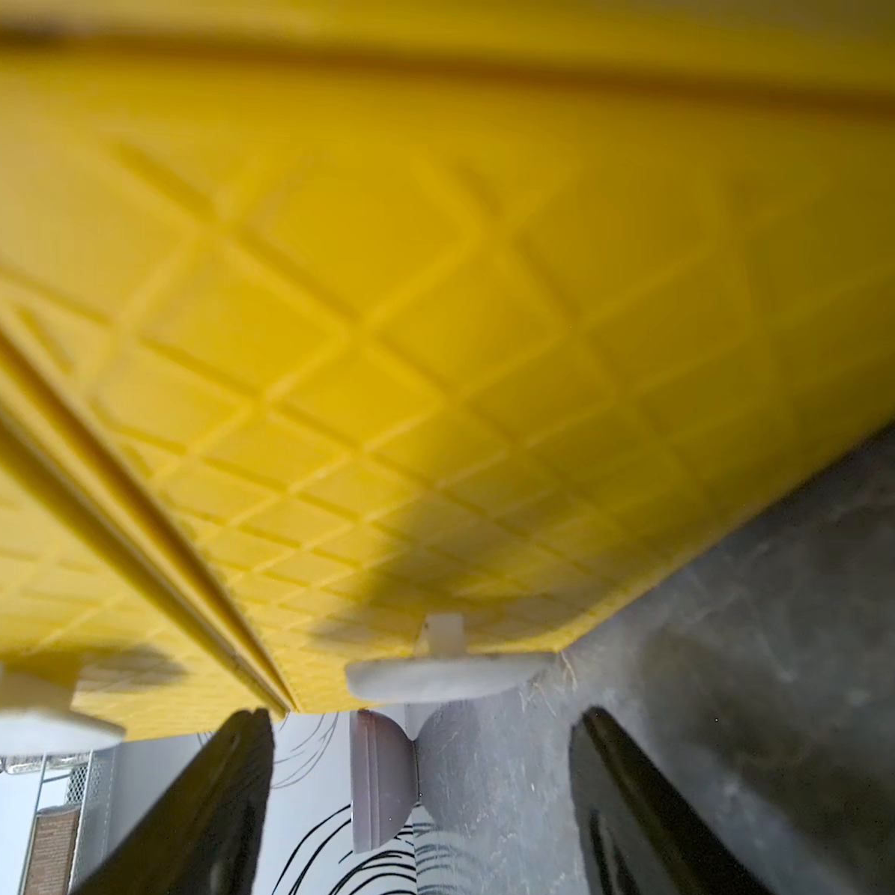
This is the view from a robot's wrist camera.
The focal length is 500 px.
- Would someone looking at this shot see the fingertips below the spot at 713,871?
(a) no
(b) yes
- a
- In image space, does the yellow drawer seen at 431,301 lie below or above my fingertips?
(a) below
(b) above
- b
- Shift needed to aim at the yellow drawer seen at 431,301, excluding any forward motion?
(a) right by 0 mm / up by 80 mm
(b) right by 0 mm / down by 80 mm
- a
